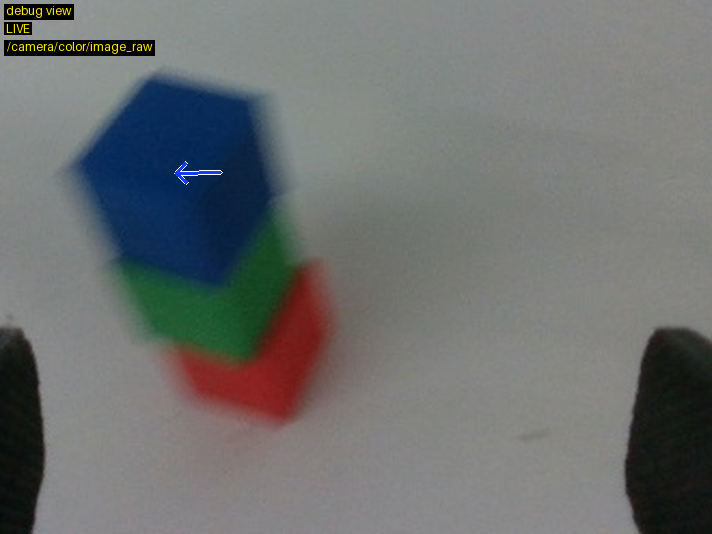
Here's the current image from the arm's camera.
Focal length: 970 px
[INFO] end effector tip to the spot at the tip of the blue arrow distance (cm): 21.3
